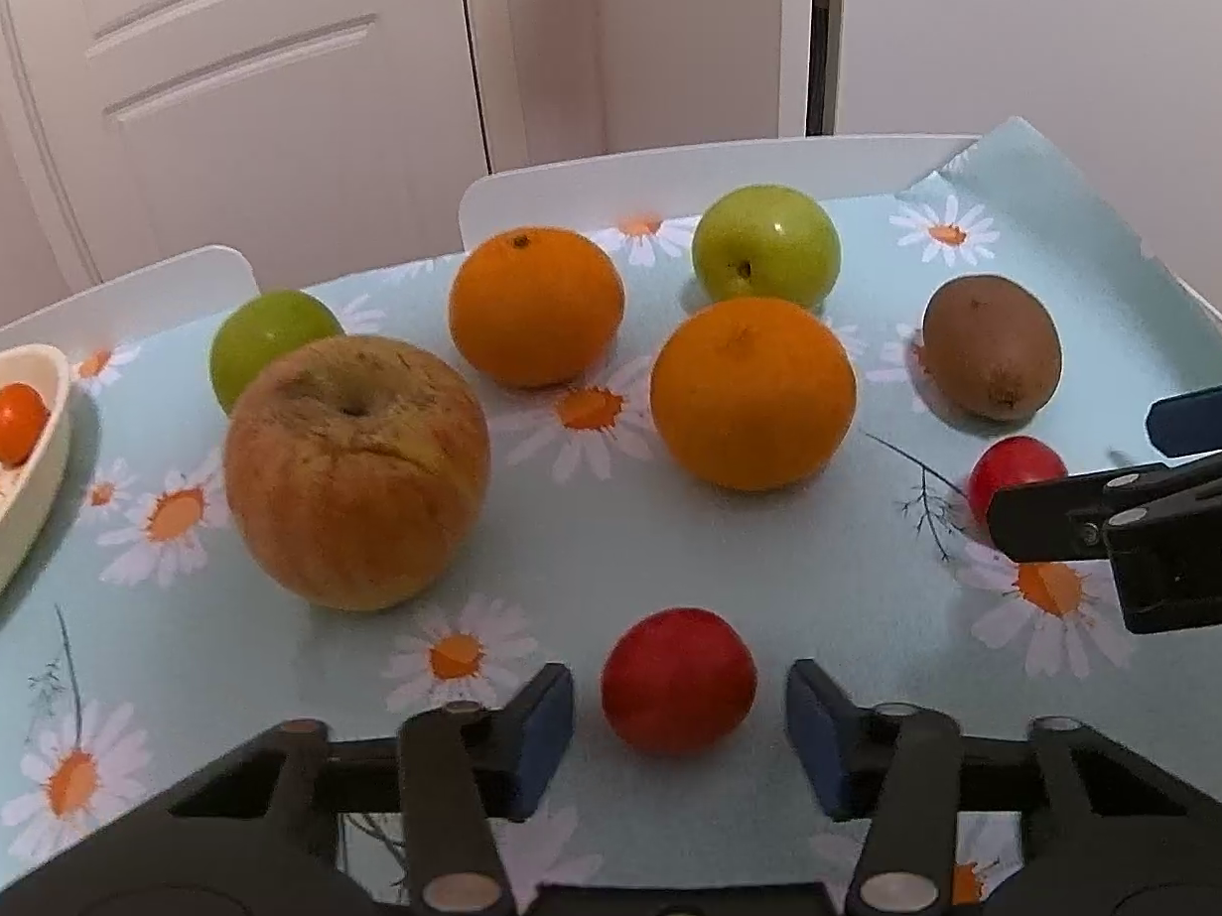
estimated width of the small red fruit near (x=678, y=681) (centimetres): 3
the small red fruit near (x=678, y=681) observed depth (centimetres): 14
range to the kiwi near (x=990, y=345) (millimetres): 218
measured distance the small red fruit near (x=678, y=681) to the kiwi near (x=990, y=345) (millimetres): 152
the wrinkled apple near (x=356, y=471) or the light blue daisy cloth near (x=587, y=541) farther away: light blue daisy cloth
